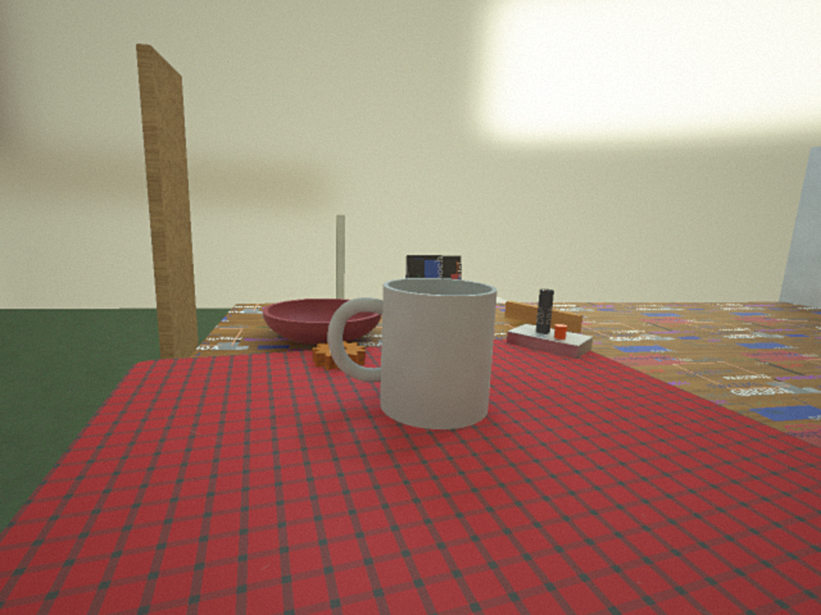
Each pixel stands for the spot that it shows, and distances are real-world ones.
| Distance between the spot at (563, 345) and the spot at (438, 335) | 218 mm |
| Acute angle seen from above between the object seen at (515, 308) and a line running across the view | 48° |
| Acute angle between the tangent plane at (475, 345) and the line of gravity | 0° |
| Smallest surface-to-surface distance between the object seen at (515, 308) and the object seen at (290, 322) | 192 mm |
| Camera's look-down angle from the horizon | 12° |
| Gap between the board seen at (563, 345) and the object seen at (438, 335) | 144 mm |
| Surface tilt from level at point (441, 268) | 77° |
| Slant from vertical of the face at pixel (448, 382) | 0° |
